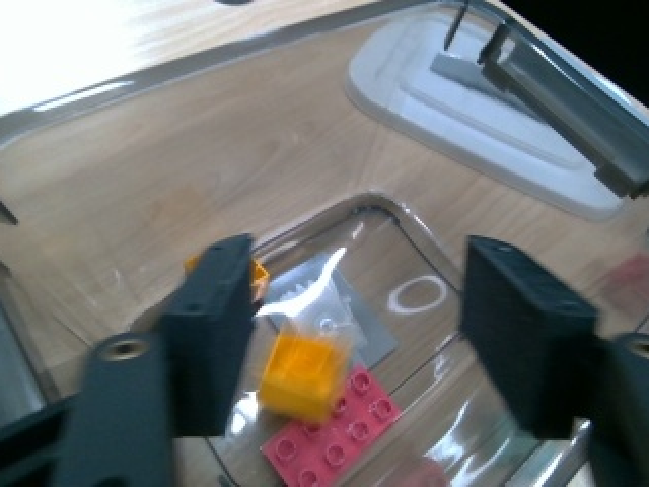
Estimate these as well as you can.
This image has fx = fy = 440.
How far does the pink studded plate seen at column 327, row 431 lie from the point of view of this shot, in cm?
20.5 cm
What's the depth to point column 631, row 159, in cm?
18.6 cm
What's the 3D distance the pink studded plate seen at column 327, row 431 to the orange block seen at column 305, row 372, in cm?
3.0 cm
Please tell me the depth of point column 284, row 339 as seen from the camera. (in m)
0.213 m
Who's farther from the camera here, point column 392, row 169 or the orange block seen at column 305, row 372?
point column 392, row 169
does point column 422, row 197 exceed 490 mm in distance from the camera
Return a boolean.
false
